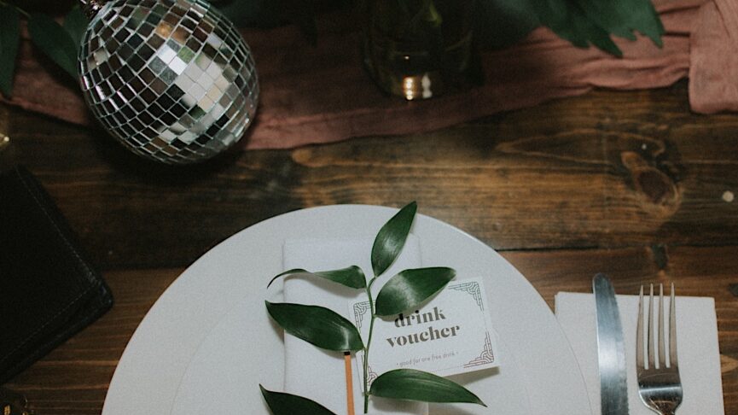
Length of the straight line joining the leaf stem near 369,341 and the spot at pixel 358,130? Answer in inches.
Just about 7.8 in.
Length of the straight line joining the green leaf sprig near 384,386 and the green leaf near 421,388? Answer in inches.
Just about 0.8 in.
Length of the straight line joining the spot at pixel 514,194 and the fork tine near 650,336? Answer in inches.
Just about 5.5 in.
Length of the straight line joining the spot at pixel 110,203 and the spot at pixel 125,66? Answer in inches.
Just about 4.7 in.
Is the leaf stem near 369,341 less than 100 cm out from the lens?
yes
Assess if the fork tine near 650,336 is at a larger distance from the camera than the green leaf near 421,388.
yes
